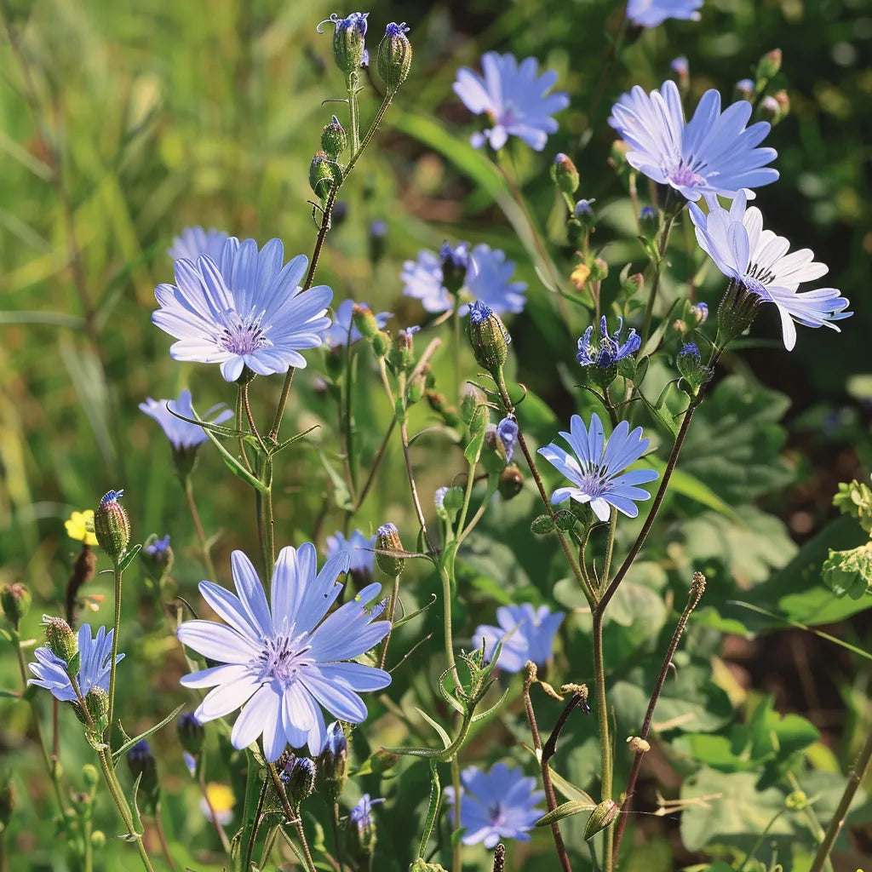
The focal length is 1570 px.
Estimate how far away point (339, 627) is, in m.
0.288
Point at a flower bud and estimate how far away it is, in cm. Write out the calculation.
Position in the image: (111, 524)
Edges: (109, 491), (115, 562)
Span in pixels = √((115 - 109)² + (562 - 491)²) = 71 px
Physical span ≈ 1.3 cm
Distance from the camera = focal length × physical span / span in pixels = 1570 × 1.3 / 71 = 28.7 cm
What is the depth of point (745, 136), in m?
0.343
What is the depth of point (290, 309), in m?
0.300
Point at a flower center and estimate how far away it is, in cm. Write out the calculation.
Position in the image: (283, 658)
Edges: (259, 677), (306, 644)
Span in pixels = √((306 - 259)² + (677 - 644)²) = 57 px
Physical span ≈ 1.0 cm
Distance from the camera = focal length × physical span / span in pixels = 1570 × 1.0 / 57 = 27.5 cm
